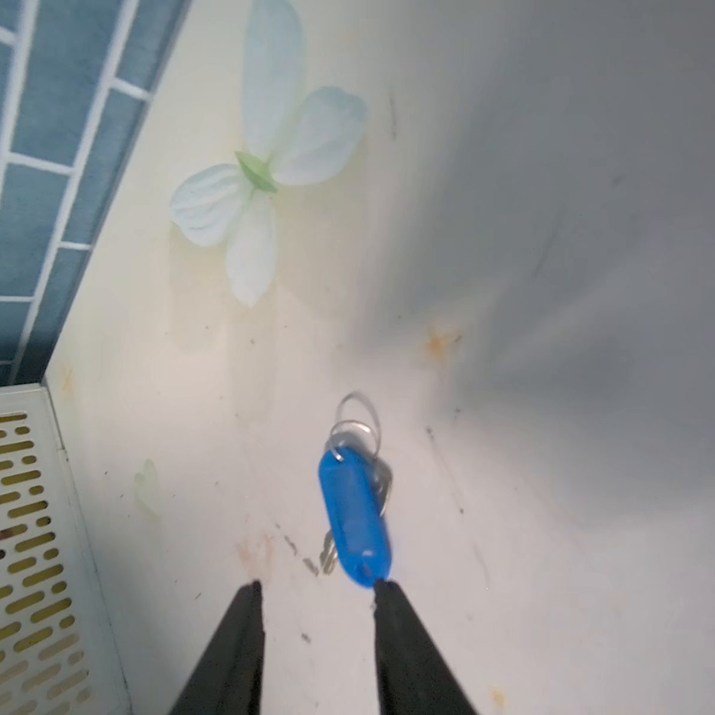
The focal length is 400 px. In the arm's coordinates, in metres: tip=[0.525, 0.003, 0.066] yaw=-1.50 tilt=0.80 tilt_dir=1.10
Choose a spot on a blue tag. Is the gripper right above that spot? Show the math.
Blue tag: pixel (351, 504)
Going straight down, the gripper lands at: (416, 522)
Offset right in the picture ≈ -0.023 m
Offset up in the picture ≈ 0.001 m
Picture right, in the arm's axes = (cos(yaw), sin(yaw)) = (cos(-1.50), sin(-1.50)) = (0.071, -0.997)
Picture up, in the arm's axes = (-sin(yaw), cos(yaw)) = (0.997, 0.071)
Move = offset right × picture right + offset up × picture up = -0.023 × (0.071, -0.997) + 0.001 × (0.997, 0.071) = (-0.001, 0.023) m
Goal = tip + move = (0.525, 0.003) + (-0.001, 0.023) = (0.524, 0.026) m
Length of the move = √((-0.001)² + 0.023²) = 0.023 m
Lined up (within 0.02 m)? 0.023 ≥ 0.02, so no
